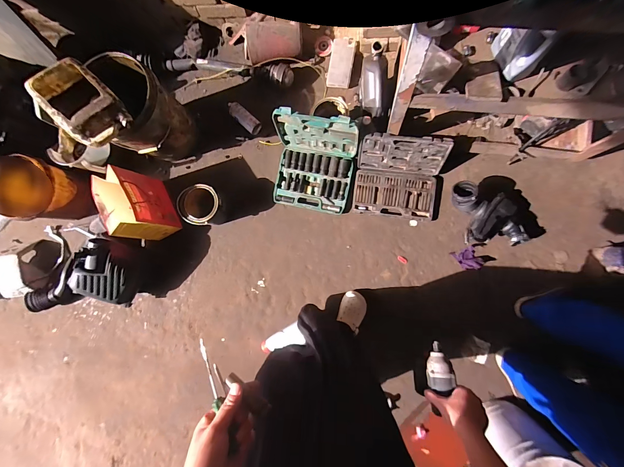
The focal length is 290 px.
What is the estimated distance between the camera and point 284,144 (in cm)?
123.8

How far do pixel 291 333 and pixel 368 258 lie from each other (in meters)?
0.45

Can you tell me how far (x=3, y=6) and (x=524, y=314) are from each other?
7.228ft

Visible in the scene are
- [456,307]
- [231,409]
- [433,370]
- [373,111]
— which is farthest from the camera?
[456,307]

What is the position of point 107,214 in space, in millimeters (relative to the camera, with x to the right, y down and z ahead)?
(-784, -72, 1096)

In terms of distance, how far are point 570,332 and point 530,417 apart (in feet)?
1.14

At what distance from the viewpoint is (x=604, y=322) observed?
852mm

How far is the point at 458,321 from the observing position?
1.16 meters

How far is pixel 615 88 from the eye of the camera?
0.81 meters

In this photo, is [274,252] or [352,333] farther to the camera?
[274,252]

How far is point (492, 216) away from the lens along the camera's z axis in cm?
107.7

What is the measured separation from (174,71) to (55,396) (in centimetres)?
163.9

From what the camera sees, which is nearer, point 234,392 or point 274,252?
point 234,392

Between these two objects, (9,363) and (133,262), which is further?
(9,363)

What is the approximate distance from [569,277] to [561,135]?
1.807ft

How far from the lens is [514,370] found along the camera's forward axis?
3.340 feet

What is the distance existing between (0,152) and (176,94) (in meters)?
0.80

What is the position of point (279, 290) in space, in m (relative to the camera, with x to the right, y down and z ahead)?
(-0.141, 0.247, 1.240)

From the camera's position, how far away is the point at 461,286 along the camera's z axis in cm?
117.3

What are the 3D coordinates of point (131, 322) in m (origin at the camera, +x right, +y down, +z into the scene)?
(-0.830, 0.410, 1.318)

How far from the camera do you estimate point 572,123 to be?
3.515 ft

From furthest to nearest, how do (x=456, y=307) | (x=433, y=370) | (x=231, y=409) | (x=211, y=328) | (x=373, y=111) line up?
(x=211, y=328) → (x=456, y=307) → (x=373, y=111) → (x=433, y=370) → (x=231, y=409)

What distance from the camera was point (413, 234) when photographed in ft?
3.95
